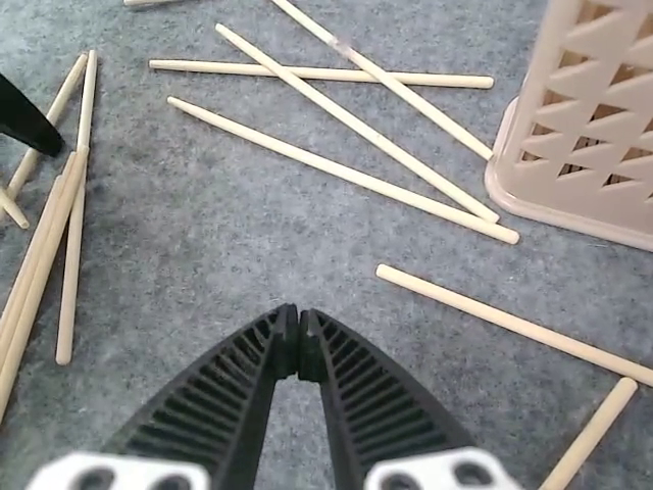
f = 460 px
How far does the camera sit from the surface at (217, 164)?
23.4 cm

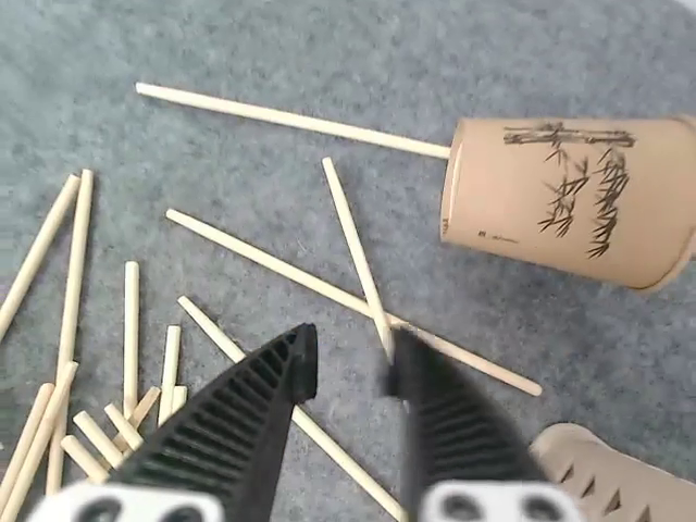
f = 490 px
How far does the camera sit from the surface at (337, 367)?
23.1 cm

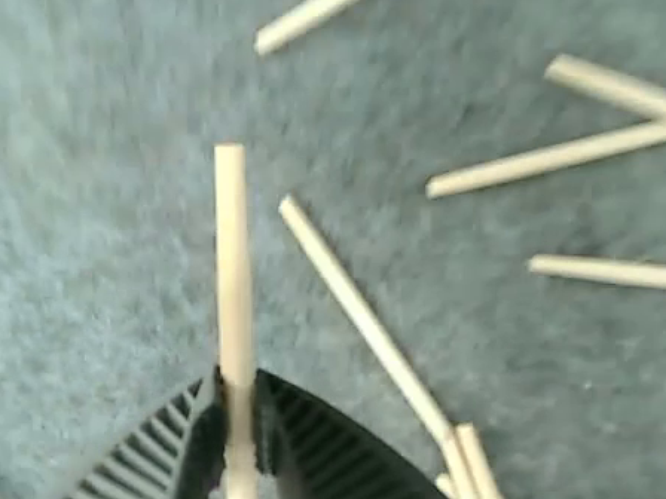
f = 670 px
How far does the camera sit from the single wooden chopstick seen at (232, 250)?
12.6 cm

